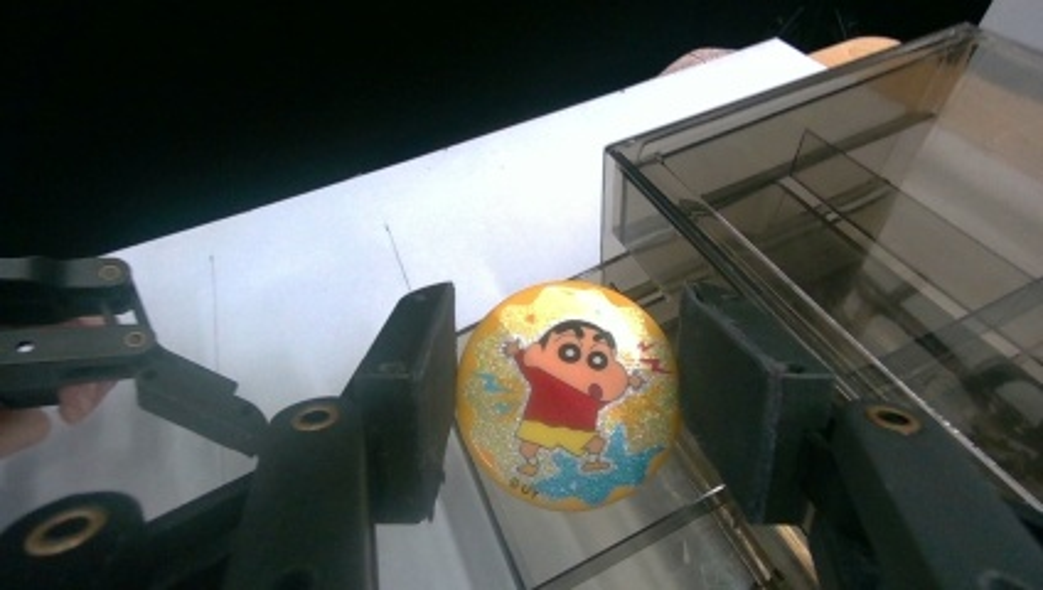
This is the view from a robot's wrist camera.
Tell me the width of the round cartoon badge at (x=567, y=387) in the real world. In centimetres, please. 3.5 centimetres.
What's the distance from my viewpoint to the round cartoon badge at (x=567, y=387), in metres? 0.083 metres.
